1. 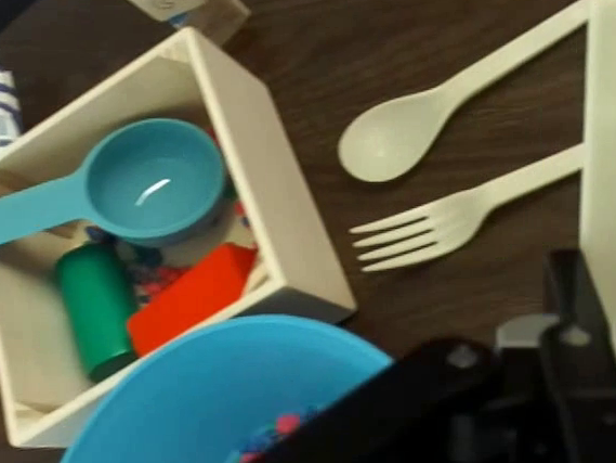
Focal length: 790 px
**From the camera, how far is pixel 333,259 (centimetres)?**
36.1

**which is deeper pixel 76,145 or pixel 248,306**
pixel 76,145

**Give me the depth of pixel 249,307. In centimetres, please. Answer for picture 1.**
30.7

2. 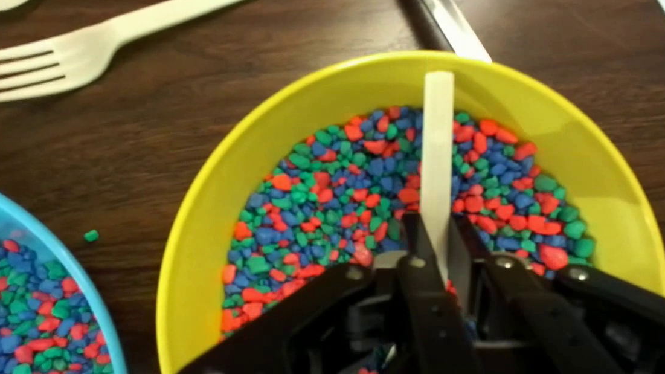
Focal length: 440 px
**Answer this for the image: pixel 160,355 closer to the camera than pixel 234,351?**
No.

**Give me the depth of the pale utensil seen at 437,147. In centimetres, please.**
16.1

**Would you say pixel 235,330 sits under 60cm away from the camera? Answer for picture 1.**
Yes.

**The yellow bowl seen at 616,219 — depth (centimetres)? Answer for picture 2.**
15.9

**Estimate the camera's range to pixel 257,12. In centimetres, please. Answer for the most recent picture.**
21.8

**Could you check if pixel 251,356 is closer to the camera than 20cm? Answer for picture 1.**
No.

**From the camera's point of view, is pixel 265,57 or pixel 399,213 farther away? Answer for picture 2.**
pixel 265,57

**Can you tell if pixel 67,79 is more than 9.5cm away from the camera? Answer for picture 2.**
Yes.

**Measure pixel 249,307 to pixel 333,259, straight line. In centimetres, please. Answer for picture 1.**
6.5

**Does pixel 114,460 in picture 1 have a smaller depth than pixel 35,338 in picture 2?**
No.

